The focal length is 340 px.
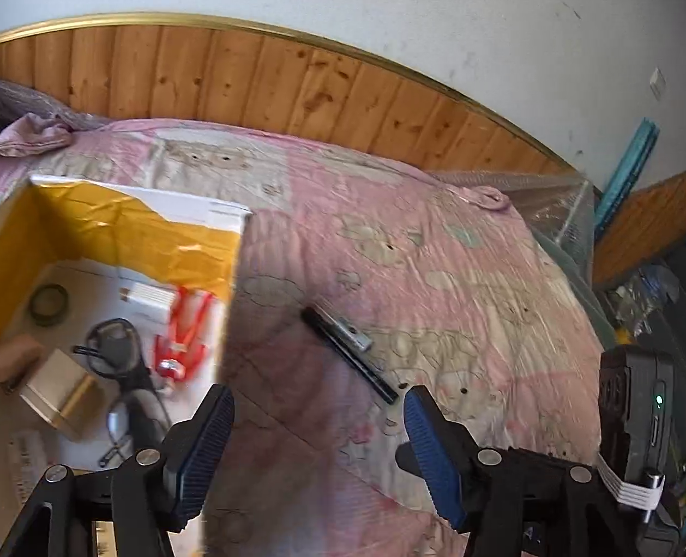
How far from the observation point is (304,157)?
2.027 feet

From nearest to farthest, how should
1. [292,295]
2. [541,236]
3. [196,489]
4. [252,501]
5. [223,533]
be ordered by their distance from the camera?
[196,489] < [223,533] < [252,501] < [292,295] < [541,236]

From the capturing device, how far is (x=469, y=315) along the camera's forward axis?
472 millimetres

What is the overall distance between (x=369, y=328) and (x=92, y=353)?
293 millimetres

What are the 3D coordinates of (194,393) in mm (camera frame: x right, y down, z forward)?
(-126, 98, 254)

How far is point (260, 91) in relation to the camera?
1.788 ft

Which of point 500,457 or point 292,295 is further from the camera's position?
point 292,295

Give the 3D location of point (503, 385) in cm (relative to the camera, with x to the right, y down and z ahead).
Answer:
(21.9, 14.0, 40.0)

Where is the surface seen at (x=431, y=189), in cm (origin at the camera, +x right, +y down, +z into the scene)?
(20.6, -20.7, 74.5)

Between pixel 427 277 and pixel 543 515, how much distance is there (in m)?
0.450

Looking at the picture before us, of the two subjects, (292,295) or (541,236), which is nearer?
(292,295)

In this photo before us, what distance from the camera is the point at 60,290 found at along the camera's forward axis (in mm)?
249

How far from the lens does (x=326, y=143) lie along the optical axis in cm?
66.2

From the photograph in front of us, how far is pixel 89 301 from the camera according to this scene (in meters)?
0.265

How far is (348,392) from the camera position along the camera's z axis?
315mm

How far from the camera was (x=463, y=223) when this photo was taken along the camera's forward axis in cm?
68.9

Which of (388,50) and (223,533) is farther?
(388,50)

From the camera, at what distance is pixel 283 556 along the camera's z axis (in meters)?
0.187

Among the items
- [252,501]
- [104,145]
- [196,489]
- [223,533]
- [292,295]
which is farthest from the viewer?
[104,145]

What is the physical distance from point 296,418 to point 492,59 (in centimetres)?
76.1

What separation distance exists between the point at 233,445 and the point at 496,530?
24.1cm

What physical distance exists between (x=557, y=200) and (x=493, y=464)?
1.058 metres

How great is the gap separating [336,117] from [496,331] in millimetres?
495
